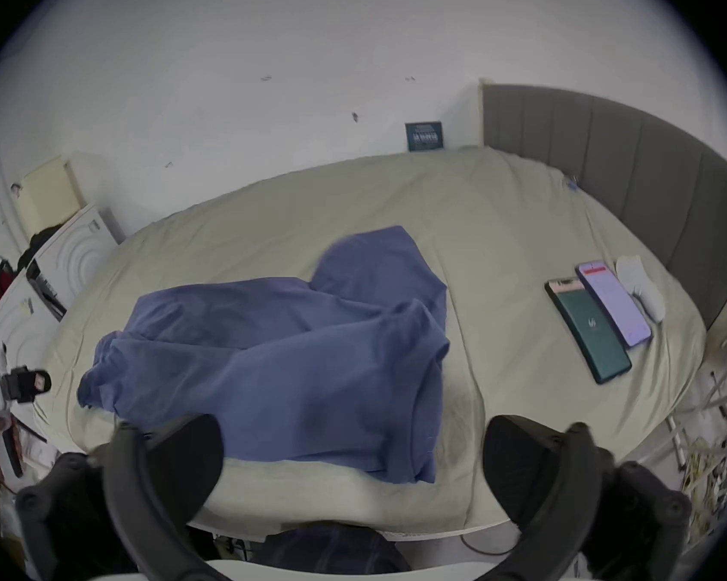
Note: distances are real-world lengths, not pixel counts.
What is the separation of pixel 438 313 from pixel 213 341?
11.32 inches

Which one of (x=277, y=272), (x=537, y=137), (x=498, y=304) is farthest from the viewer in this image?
(x=537, y=137)

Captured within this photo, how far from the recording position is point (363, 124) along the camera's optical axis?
951mm

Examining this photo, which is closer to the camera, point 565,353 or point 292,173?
point 565,353

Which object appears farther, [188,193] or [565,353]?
[188,193]

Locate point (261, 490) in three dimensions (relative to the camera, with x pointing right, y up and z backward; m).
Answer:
(-0.097, -0.191, -0.166)

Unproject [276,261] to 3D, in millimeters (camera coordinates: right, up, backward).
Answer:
(-158, 55, -424)

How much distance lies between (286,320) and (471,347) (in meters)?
0.218

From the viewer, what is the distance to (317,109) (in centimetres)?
88.4

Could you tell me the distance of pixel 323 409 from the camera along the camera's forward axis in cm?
19.8

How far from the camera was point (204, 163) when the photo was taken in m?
0.948

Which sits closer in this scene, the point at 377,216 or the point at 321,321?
the point at 321,321

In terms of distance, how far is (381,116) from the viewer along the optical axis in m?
0.930

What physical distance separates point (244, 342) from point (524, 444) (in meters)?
0.285

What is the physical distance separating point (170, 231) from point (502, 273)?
1077mm

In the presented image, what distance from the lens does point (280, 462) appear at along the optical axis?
18.8cm

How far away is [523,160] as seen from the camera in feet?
2.053

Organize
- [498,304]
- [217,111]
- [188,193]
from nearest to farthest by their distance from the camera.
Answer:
[498,304] < [217,111] < [188,193]

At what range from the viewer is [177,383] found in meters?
0.225

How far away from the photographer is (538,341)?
24.0 centimetres

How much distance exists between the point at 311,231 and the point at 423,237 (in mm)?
221

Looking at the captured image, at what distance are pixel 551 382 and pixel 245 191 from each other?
111.8 centimetres

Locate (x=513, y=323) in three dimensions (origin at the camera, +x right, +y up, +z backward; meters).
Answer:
(0.186, -0.039, -0.264)
